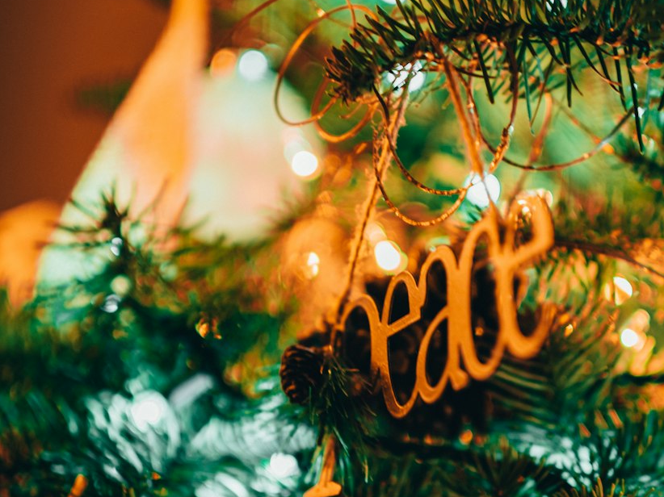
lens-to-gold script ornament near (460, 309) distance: 39.6 centimetres
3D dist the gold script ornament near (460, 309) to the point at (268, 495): 13.2 centimetres
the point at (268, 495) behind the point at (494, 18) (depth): 13.2 centimetres
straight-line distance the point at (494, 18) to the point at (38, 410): 24.7 centimetres
